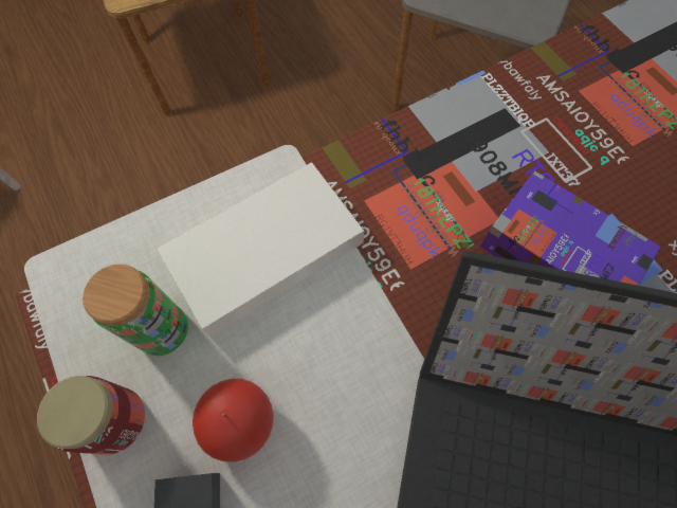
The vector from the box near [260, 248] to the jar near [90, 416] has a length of 0.251 m.
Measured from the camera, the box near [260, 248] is 0.604 m away.
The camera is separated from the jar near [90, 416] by 0.470 m.
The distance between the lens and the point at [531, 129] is 0.715 m.
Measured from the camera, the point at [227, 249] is 0.604 m away.
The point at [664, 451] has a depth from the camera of 0.530 m.
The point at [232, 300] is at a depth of 0.578 m.
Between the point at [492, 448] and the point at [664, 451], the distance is 0.182 m.
